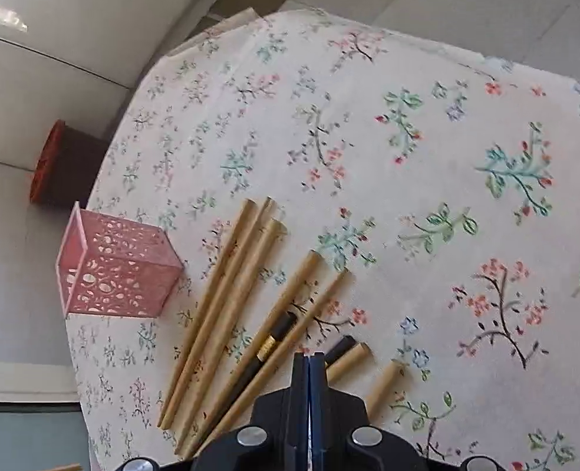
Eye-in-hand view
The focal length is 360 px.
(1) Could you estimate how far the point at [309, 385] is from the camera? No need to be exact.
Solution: The camera is 10 cm from the point at [309, 385].
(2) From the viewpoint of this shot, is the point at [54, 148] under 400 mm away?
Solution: no
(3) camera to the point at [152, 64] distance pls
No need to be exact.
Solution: I'd estimate 107 cm.
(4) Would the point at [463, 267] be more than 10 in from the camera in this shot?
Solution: no
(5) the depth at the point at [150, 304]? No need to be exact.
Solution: 33 cm from the camera.
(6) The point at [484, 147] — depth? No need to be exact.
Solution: Roughly 18 cm.
